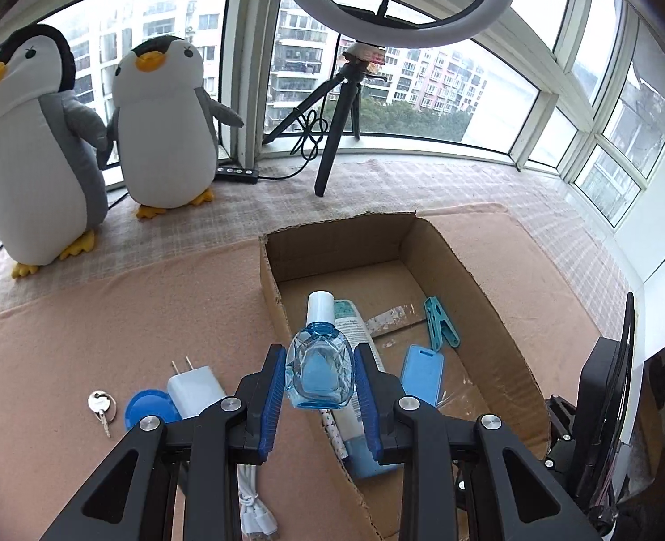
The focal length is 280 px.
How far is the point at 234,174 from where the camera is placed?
0.343 metres

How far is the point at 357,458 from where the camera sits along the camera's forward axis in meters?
0.144

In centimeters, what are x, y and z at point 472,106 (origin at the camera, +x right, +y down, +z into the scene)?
(35.6, -41.4, 54.1)

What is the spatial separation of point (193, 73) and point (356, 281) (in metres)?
0.272

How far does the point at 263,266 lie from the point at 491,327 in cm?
19.7

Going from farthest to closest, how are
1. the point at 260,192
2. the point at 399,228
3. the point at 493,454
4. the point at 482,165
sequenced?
1. the point at 482,165
2. the point at 260,192
3. the point at 399,228
4. the point at 493,454

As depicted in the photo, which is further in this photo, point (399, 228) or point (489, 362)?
point (399, 228)

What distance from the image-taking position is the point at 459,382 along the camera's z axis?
0.723 ft

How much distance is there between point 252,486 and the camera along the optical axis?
134mm

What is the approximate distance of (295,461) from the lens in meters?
0.159

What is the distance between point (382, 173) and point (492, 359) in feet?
1.119

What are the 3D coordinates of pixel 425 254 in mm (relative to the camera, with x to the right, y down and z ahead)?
(94, -17, 268)

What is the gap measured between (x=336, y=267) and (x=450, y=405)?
0.167 meters

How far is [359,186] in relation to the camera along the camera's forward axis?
1.304 feet

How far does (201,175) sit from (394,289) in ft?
0.812

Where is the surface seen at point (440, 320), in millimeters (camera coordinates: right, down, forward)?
(103, 46, 244)

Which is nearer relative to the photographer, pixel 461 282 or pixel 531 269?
pixel 461 282

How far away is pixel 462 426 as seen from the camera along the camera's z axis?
68 millimetres

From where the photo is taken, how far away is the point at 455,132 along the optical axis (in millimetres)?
592

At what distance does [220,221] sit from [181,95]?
0.152m

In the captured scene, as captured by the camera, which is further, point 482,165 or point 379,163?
point 482,165

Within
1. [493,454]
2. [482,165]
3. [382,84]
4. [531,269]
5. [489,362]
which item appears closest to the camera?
[493,454]

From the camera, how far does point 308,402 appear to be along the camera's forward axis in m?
0.099
